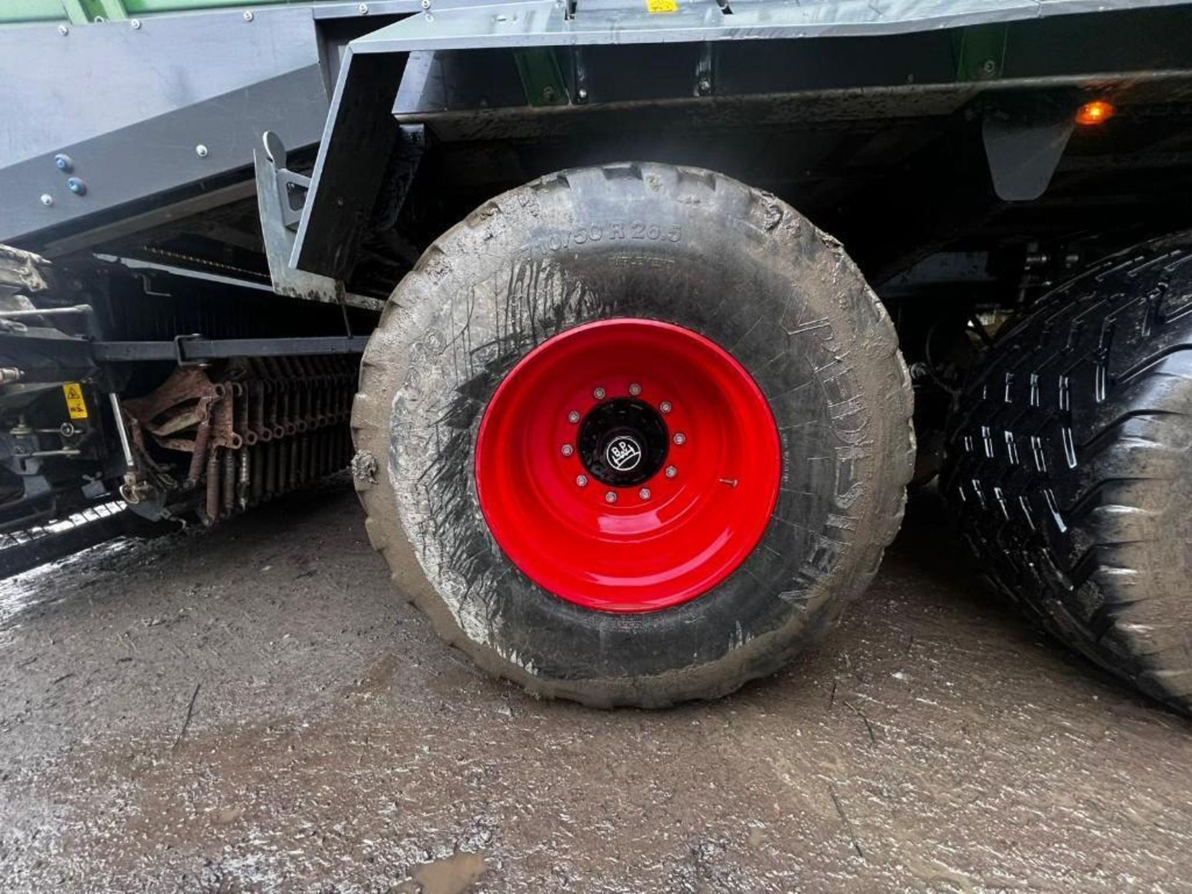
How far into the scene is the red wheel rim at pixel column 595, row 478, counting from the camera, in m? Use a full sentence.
The red wheel rim at pixel column 595, row 478 sits 1.861 m from the camera.

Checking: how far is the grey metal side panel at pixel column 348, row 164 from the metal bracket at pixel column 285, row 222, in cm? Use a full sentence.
distance from the grey metal side panel at pixel column 348, row 164 to the metal bracket at pixel column 285, row 222 is roughly 20.4 cm

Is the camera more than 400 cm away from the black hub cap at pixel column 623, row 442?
no

